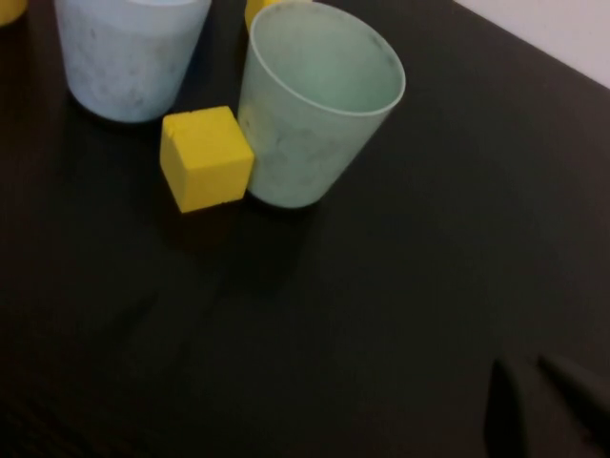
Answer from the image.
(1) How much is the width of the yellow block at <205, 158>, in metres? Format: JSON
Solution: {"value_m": 0.051}
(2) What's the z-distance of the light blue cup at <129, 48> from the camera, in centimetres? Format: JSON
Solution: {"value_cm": 28.8}
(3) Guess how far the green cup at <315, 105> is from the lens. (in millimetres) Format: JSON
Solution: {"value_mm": 260}
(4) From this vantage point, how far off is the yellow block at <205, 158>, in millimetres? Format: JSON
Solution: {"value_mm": 291}
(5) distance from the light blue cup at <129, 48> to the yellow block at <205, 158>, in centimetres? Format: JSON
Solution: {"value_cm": 6.6}
